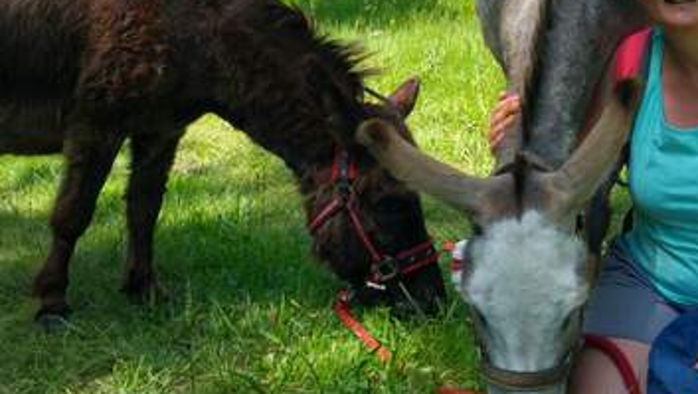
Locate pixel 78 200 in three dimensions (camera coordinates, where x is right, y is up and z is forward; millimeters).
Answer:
(-1174, -10, 4200)

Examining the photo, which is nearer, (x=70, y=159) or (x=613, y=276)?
(x=613, y=276)

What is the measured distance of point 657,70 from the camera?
2.96m

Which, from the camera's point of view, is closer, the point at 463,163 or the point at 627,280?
the point at 627,280

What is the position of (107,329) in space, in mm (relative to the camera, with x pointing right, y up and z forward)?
(-1028, -558, 4186)

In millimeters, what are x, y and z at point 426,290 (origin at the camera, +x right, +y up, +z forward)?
(317, -371, 3879)

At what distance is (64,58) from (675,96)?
257 cm

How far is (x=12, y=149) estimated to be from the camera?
445cm

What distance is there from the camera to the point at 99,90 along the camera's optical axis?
13.0 ft

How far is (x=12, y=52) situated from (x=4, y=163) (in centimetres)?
338

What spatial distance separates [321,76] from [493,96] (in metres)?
3.50

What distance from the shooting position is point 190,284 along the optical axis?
455 cm

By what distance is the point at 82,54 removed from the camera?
4044 millimetres

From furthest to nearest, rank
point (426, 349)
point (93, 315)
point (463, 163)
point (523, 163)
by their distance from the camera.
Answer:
point (463, 163) > point (93, 315) > point (426, 349) > point (523, 163)

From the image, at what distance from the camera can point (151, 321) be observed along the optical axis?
167 inches

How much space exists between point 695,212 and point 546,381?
70cm

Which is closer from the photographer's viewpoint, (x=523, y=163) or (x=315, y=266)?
(x=523, y=163)

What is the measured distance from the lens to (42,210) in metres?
6.11

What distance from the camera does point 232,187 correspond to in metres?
6.25

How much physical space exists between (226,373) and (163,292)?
102 centimetres

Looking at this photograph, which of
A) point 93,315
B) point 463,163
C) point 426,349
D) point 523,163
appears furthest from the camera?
point 463,163

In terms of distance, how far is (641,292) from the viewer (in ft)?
10.1

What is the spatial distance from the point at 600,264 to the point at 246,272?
1989mm
